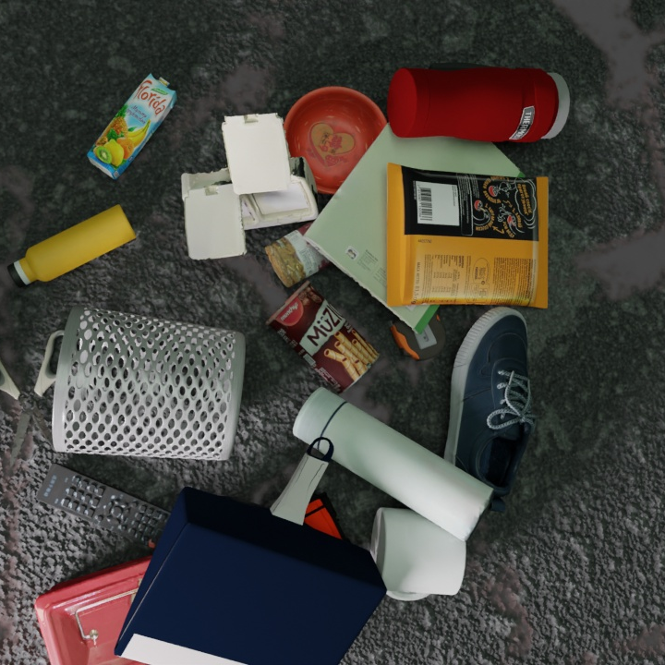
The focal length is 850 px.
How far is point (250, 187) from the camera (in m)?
0.849
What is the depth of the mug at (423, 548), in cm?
97.1
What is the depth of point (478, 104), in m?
0.944
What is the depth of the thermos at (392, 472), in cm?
94.5
